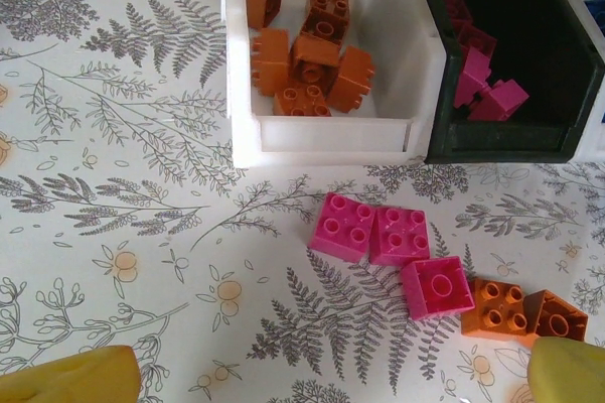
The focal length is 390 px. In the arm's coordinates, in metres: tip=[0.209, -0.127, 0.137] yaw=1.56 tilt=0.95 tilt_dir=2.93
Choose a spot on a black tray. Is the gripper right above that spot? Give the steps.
Black tray: pixel (589, 88)
Where the gripper would land: (269, 391)
Gap right in the picture ~ 0.195 m
Gap up in the picture ~ 0.181 m
Picture right, in the arm's axes = (cos(yaw), sin(yaw)) = (cos(1.56), sin(1.56)) = (0.011, 1.000)
Picture up, in the arm's axes = (-sin(yaw), cos(yaw)) = (-1.000, 0.011)
Move = gap right * picture right + gap up * picture up = 0.195 * (0.011, 1.000) + 0.181 * (-1.000, 0.011) = (-0.179, 0.197) m
Goal = tip + move = (0.209, -0.127) + (-0.179, 0.197) = (0.030, 0.070) m
Length of the move = sqrt((-0.179)**2 + 0.197**2) = 0.266 m
Lined up (within 0.02 m)? 0.266 >= 0.02, so no
